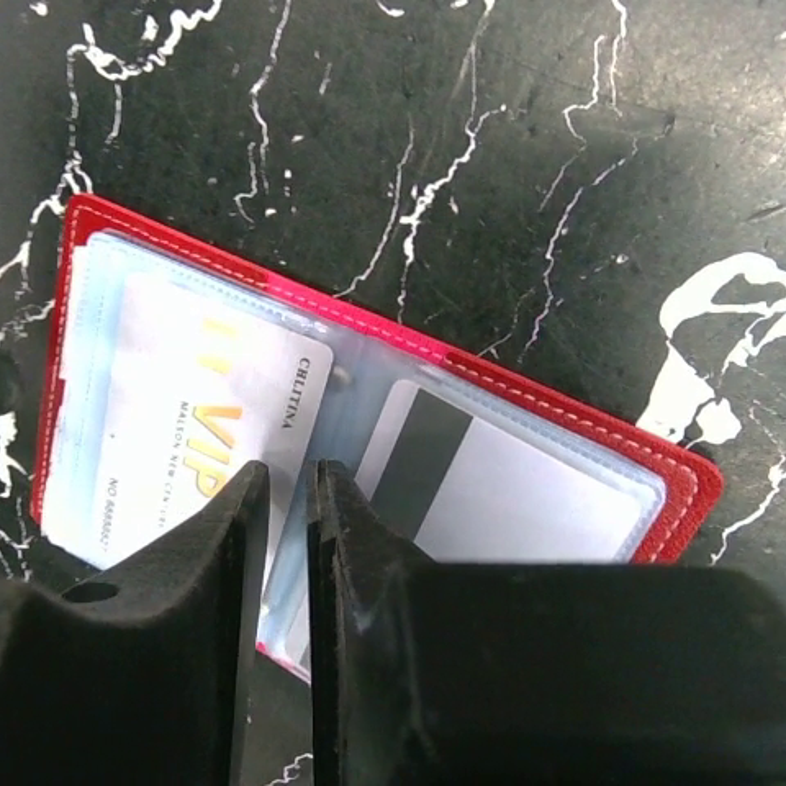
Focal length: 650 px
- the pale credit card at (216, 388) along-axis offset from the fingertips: 18 millimetres
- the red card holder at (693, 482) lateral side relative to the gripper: Right
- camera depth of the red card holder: 124 millimetres
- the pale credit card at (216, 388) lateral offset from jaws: 17 millimetres left
